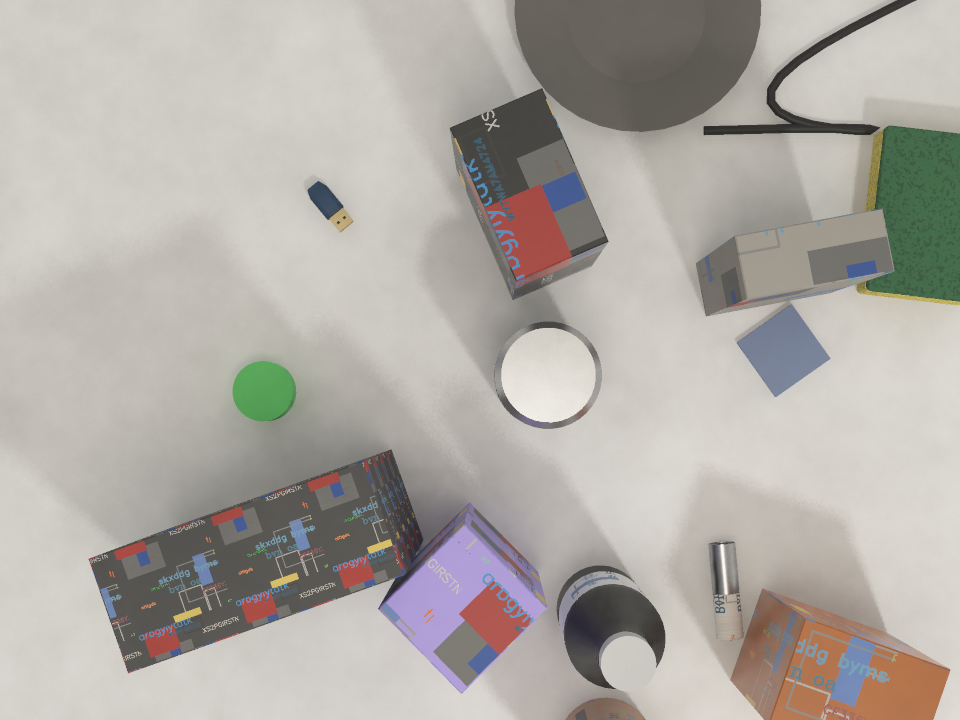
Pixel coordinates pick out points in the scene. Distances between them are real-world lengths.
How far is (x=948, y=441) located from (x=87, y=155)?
0.626 metres

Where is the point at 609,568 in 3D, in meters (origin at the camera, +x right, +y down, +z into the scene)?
(0.088, 0.141, 1.073)

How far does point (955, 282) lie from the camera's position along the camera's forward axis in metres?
1.058

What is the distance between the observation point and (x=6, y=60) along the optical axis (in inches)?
43.44

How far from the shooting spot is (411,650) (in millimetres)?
1089

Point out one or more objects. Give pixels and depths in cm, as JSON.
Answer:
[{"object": "cylinder", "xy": [264, 391], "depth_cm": 107.5}, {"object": "can", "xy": [548, 375], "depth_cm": 97.1}]

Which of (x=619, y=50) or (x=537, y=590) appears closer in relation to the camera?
(x=537, y=590)

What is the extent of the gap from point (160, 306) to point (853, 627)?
510mm

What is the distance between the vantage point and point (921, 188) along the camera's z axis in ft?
3.478

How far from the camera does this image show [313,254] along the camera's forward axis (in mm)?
1097

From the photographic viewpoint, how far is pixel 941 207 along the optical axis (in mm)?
1060

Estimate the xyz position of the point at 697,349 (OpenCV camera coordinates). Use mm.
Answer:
(150, -7, 1093)

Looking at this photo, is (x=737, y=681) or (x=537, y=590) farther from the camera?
(x=737, y=681)

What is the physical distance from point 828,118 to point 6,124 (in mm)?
570

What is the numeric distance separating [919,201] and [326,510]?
0.465m

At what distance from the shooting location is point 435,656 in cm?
88.9

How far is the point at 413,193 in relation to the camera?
3.602 ft
